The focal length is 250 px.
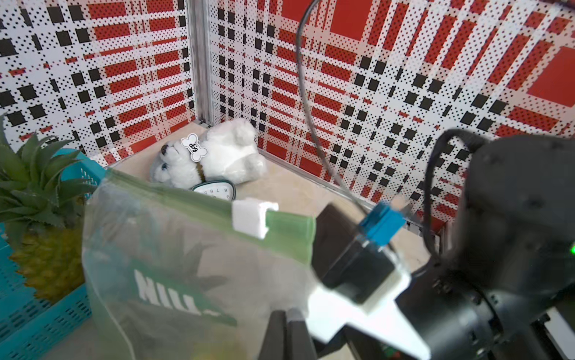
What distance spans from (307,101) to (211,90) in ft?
1.012

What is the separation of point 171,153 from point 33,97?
0.236 metres

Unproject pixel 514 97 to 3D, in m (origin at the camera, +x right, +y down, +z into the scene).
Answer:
(0.395, -0.134, 0.436)

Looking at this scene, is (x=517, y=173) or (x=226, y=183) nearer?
(x=517, y=173)

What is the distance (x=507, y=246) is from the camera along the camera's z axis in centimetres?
12.2

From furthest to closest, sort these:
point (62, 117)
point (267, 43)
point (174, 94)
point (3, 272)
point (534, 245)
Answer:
point (174, 94) > point (267, 43) > point (62, 117) > point (3, 272) > point (534, 245)

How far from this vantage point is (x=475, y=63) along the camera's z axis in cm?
43.6

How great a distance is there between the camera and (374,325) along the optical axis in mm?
115

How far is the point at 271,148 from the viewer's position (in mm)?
757

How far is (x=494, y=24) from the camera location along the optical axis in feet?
1.316

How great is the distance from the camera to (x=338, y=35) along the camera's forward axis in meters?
0.517

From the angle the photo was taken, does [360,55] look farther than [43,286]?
Yes

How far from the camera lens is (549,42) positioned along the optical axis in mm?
383

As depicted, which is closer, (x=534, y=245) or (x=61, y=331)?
(x=534, y=245)

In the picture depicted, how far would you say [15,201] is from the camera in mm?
240

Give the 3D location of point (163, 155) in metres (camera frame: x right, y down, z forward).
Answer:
(-0.235, -0.043, 0.470)

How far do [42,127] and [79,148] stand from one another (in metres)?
0.079

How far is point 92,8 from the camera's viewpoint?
43.9 centimetres

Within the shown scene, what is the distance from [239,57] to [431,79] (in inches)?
17.63

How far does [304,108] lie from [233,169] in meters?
0.250

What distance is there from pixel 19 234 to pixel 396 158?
0.642 meters

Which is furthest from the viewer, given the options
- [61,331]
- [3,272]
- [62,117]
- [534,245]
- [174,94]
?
[174,94]

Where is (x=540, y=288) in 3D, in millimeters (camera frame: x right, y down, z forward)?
(129, 52, 127)
